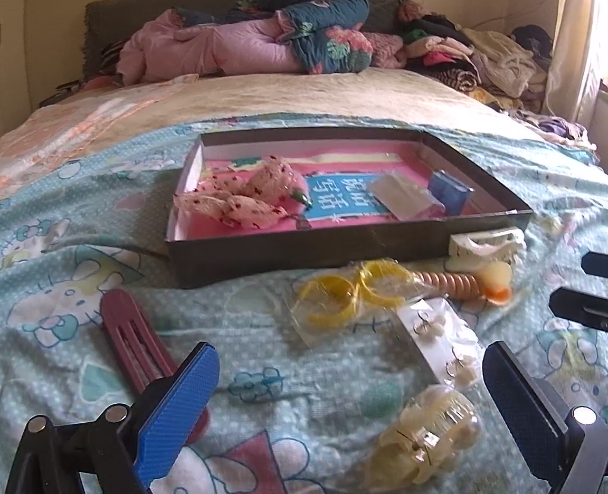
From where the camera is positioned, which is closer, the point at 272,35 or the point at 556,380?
the point at 556,380

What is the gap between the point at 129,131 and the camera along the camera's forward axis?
1.753 ft

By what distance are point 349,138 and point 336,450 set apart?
36.5 centimetres

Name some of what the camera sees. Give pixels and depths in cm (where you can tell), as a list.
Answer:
- earring card (438, 338): 16.7 cm
- clear bag (397, 196)
- small blue case (449, 188): 28.3 cm
- dark red clip (133, 338): 16.7 cm
- lace bow (238, 196)
- dark box (350, 244): 21.4 cm

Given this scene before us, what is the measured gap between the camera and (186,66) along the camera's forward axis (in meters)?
1.12

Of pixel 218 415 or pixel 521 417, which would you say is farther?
pixel 218 415

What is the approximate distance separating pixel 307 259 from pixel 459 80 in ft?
5.51

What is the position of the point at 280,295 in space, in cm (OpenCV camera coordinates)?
(-1.5, 3.0, 20.1)

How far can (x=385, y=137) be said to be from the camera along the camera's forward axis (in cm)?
41.0

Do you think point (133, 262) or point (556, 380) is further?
point (133, 262)

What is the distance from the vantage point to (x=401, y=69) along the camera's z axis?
1509 millimetres

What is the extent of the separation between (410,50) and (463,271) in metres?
1.80

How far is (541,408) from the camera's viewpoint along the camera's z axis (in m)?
0.06

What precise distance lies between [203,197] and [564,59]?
213.2cm

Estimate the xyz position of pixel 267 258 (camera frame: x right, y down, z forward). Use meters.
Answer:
(-0.023, 0.007, 0.207)

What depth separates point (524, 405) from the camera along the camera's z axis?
0.217ft

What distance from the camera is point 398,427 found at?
122mm

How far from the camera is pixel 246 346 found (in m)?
0.17
